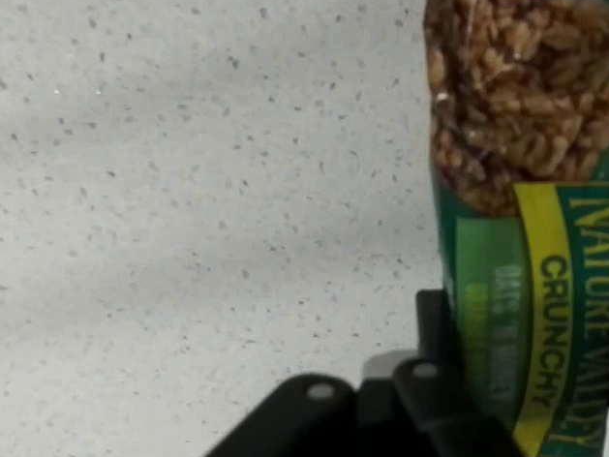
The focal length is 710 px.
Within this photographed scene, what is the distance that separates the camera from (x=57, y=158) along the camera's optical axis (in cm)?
27.6

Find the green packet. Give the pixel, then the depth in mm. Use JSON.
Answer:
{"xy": [541, 207], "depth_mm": 126}

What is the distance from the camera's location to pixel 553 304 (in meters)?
0.133

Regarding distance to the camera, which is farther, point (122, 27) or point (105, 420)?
point (105, 420)

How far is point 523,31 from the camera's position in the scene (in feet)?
0.384

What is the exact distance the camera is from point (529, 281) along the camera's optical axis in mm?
132

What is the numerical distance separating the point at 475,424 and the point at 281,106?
7.00 inches

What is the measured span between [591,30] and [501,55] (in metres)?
0.015

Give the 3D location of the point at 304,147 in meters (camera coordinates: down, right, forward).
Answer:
(-0.030, 0.001, 0.266)

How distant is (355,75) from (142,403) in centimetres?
19.0

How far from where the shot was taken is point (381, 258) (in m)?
0.290

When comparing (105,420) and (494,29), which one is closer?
(494,29)

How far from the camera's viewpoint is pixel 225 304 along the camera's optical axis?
12.15 inches

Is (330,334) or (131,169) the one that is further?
(330,334)

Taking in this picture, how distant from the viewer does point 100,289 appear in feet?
1.011

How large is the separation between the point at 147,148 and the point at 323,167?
0.065m

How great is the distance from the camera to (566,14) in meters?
0.115

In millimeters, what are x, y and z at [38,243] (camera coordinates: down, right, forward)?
(6, -105, 297)
